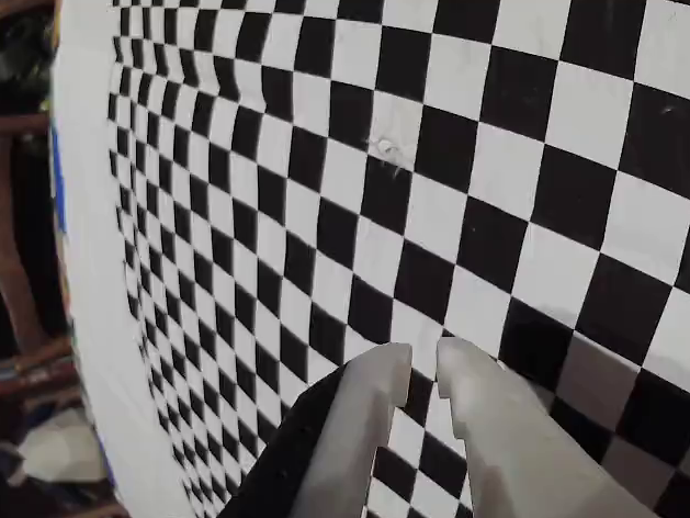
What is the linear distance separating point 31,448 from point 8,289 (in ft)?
2.243

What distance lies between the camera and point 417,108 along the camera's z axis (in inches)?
6.35

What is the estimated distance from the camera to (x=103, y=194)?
0.418 metres

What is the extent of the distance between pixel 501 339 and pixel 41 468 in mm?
1411

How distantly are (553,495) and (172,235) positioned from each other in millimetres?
278

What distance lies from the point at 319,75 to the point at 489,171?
2.89 inches

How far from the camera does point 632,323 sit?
0.123 m

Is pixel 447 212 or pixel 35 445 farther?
pixel 35 445

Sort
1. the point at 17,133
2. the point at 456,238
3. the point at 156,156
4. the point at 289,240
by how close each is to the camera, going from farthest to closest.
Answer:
1. the point at 17,133
2. the point at 156,156
3. the point at 289,240
4. the point at 456,238

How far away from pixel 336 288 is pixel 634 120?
122 mm

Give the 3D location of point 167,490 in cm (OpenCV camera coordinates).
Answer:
(-16.5, 20.9, 48.5)

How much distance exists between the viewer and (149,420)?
460mm

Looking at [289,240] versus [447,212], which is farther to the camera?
[289,240]

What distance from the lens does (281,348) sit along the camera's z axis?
24.9 centimetres

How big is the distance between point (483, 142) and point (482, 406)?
0.077 meters

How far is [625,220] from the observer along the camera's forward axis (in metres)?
0.119

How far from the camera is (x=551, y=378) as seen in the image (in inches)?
5.67

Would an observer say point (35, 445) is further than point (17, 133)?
Yes

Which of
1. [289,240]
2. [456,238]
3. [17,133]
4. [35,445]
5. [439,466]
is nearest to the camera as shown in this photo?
[456,238]

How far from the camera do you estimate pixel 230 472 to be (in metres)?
0.339

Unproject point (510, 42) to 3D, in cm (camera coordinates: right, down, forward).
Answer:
(3.9, -5.2, 13.3)

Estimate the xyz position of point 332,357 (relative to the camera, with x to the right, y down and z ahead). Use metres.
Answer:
(-0.005, 0.036, 0.218)

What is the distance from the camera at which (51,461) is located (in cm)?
121.6
